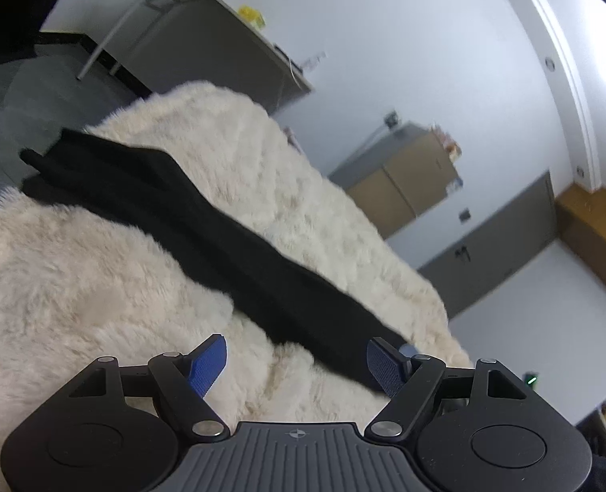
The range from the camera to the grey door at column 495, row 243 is 2.19 meters.
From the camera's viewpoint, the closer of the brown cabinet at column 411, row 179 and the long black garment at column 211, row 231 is the long black garment.
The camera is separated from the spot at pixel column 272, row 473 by 0.05 meters.
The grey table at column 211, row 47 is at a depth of 1.35 meters.
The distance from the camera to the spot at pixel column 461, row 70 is 1.49 meters.
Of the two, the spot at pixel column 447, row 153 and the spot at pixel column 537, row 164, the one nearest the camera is the spot at pixel column 447, row 153.
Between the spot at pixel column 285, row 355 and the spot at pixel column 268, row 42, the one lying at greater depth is the spot at pixel column 268, row 42.
